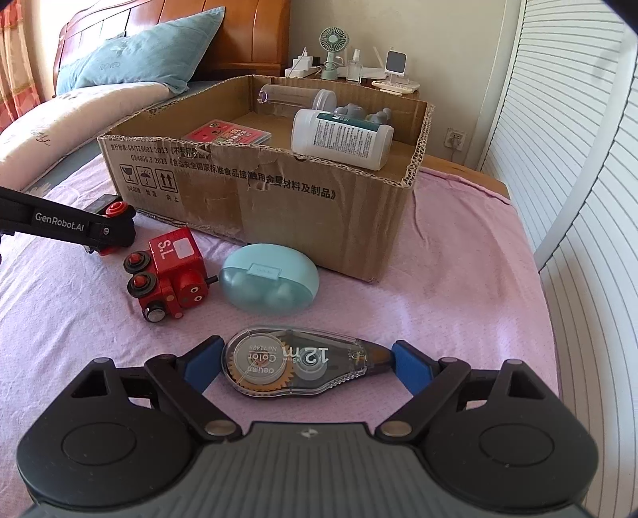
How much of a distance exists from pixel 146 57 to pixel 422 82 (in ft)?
3.455

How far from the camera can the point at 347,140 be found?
233mm

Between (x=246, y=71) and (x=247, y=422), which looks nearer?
(x=247, y=422)

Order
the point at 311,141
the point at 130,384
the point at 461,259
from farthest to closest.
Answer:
the point at 311,141, the point at 461,259, the point at 130,384

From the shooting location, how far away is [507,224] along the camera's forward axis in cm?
25.1

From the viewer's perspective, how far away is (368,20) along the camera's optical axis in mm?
819

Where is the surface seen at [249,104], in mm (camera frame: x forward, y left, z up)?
(370, 85, 240)

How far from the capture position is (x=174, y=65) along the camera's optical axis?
0.754 m

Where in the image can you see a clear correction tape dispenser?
(302,365)

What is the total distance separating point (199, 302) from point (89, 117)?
0.766 meters

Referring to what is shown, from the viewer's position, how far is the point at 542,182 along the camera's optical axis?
0.529 meters

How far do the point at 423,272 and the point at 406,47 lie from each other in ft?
3.705

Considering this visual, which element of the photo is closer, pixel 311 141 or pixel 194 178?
pixel 194 178

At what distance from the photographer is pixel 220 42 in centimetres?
85.8

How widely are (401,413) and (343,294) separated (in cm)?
12.6

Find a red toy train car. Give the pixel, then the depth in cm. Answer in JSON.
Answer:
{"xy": [175, 271], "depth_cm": 15.9}

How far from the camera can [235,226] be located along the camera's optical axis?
19.9 cm

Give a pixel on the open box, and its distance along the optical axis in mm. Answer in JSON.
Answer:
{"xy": [259, 191], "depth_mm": 169}

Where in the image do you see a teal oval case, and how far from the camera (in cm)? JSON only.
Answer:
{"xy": [271, 279], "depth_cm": 16.2}

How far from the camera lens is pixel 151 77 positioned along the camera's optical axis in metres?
0.742

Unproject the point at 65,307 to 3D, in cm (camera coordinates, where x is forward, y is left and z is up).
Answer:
(16.4, 17.9, -2.5)
